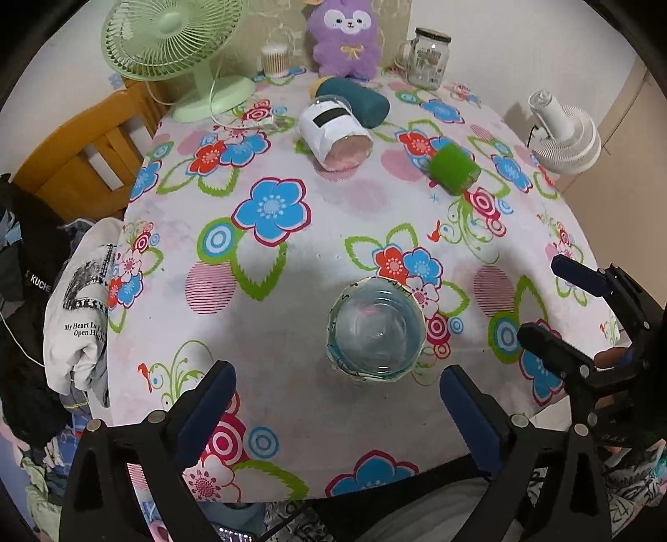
From this vantage point, how far off is the cup at <377, 329>, in centimeters? Close to 14.9 cm.
